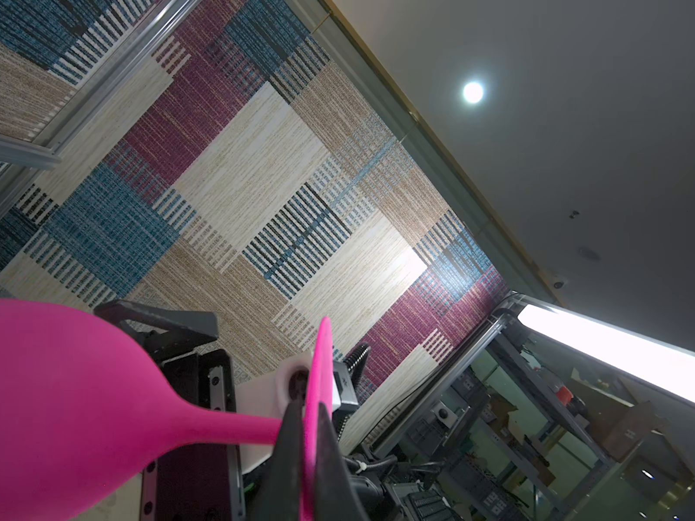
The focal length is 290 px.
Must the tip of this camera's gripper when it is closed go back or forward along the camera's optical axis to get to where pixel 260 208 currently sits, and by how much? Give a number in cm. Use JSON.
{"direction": "forward", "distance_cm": 55.0}

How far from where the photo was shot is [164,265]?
61.0 cm

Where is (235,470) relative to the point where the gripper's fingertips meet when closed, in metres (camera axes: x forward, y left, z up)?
(0.076, 0.054, -0.070)

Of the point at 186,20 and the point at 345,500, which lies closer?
the point at 345,500

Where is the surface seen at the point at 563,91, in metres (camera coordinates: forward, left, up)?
(1.619, -1.076, 0.802)

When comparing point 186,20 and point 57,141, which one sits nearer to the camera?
point 57,141

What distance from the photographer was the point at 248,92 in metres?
0.603

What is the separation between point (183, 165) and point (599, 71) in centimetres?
179.8

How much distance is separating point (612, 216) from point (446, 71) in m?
1.315

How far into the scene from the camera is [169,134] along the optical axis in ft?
1.883

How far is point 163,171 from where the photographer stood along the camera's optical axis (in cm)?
58.1

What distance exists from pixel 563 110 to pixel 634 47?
0.391 metres

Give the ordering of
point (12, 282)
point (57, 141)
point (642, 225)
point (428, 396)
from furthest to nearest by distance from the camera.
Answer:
1. point (642, 225)
2. point (428, 396)
3. point (12, 282)
4. point (57, 141)

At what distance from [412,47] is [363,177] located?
1865 millimetres

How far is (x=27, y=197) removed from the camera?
1.706 feet

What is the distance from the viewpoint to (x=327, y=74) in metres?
0.639

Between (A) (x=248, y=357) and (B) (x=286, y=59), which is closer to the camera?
(B) (x=286, y=59)

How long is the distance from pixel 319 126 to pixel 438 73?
1834 mm

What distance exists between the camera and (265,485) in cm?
6.4

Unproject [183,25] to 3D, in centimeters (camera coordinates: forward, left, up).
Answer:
(55.4, 34.2, 46.0)

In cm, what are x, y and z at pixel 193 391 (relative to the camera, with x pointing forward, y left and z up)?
(20.2, 11.3, -8.9)

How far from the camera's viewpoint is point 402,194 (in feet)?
2.383

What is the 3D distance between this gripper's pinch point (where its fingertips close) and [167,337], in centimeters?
15.1

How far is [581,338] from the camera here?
67.1cm

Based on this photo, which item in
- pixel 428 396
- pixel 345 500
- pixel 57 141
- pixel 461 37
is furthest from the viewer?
pixel 461 37

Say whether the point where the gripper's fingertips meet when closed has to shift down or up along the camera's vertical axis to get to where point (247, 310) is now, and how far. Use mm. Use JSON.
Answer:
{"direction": "down", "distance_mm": 62}

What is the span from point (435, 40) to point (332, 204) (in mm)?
1788
